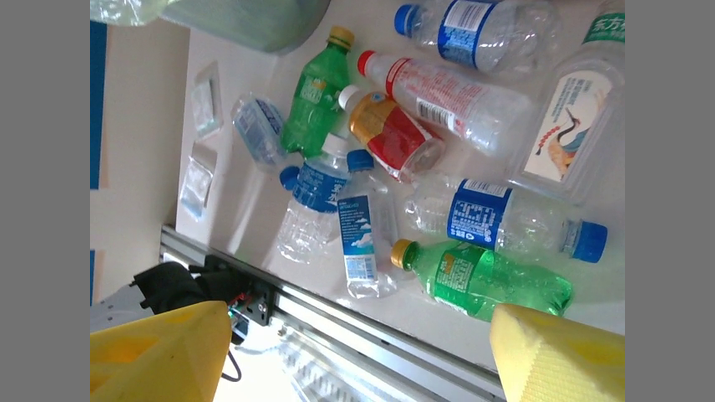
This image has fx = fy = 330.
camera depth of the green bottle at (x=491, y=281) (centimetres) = 26.7
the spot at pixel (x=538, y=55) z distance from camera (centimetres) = 25.9
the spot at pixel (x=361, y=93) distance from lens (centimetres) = 36.9
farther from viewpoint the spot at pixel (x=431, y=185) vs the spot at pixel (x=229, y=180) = spot at pixel (x=229, y=180)
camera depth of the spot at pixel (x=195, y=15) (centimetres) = 36.7
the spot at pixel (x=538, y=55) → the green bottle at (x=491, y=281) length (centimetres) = 18.5
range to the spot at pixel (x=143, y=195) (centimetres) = 71.7
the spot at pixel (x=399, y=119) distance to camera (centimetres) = 32.2
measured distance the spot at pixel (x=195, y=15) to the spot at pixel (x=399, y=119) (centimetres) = 26.3
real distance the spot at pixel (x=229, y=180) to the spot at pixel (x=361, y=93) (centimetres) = 33.4
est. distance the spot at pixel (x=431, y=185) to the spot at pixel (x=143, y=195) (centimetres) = 68.3
